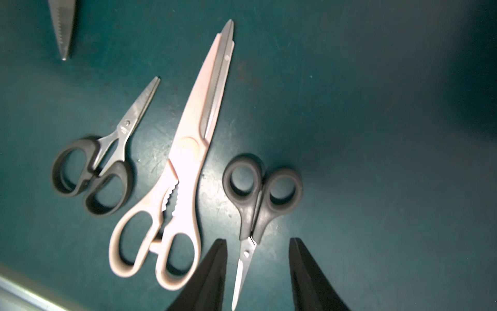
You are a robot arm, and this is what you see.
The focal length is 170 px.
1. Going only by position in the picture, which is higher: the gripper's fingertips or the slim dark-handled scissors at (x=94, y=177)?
the slim dark-handled scissors at (x=94, y=177)
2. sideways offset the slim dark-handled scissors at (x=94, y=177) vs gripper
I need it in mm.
131 mm left
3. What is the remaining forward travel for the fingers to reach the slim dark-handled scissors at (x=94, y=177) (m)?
around 0.056 m
